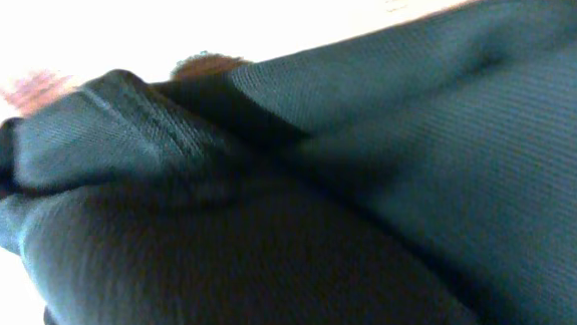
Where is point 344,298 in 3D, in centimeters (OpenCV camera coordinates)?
(1.0, 2.4, 5.7)

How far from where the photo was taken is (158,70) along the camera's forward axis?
0.100 metres

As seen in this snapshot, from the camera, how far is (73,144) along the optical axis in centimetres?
8.2

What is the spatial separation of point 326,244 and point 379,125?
2.8 centimetres

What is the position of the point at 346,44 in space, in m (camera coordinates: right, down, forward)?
(0.012, -0.025, 0.068)

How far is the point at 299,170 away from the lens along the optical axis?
0.263 feet

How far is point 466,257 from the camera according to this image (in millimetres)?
69

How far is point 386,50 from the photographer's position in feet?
0.212

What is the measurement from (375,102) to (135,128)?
0.178ft

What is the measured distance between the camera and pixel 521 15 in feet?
0.177

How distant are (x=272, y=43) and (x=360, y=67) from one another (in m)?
0.024

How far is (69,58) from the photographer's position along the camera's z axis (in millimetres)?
119

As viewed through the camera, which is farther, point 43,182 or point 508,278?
point 43,182

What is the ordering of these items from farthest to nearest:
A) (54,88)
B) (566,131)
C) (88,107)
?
(54,88), (88,107), (566,131)

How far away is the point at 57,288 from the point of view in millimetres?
63

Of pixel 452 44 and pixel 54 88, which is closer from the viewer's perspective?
pixel 452 44

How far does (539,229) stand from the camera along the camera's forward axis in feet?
0.206

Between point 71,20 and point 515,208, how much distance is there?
0.138 meters

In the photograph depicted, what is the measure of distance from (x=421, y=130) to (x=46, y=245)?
0.081 m

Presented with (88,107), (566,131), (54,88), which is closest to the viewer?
(566,131)

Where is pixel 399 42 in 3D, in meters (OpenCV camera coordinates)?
(0.022, -0.024, 0.063)

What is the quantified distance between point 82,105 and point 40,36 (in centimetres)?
6.7
